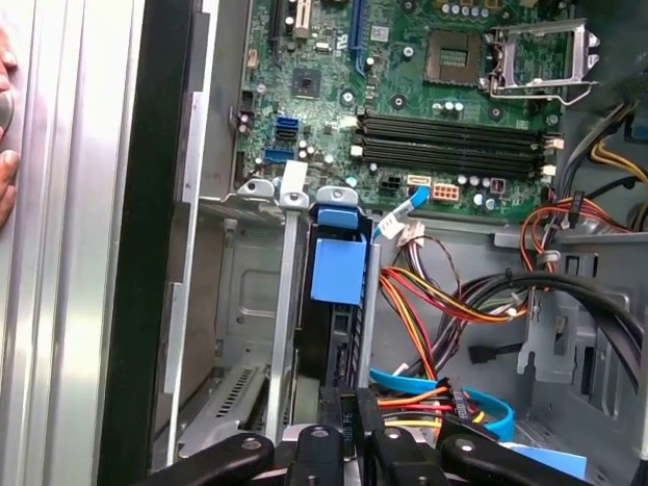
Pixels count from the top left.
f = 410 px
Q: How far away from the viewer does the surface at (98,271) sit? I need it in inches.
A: Seen from the camera, the surface at (98,271) lies at a depth of 13.1 in.
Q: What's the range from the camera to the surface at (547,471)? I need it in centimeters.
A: The surface at (547,471) is at a depth of 9.3 cm.
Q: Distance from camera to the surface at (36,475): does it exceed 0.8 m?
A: No.
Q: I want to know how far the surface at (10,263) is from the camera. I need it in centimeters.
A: The estimated depth of the surface at (10,263) from the camera is 33.1 cm.
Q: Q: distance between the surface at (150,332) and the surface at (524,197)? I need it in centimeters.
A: The straight-line distance between the surface at (150,332) and the surface at (524,197) is 28.0 cm.
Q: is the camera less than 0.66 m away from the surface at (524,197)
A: Yes.
